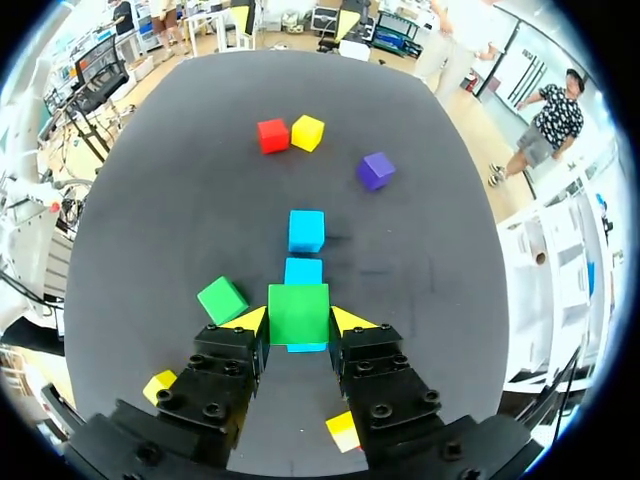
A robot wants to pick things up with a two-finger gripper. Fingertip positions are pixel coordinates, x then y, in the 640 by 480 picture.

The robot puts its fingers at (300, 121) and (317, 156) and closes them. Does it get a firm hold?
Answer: Yes

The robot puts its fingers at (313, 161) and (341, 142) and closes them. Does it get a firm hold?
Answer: No

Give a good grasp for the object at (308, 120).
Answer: [[289, 130], [325, 145]]

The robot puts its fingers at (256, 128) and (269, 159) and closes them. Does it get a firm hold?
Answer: Yes

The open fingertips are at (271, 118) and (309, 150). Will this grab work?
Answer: No

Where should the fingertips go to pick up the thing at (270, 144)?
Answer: [[255, 125], [293, 159]]

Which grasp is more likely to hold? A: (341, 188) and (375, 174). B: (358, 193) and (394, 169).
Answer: B

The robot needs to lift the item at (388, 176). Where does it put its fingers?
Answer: [[363, 190], [394, 176]]

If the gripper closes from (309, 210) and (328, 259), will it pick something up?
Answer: Yes

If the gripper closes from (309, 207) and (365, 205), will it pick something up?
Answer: No

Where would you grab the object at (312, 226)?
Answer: [[277, 235], [331, 237]]

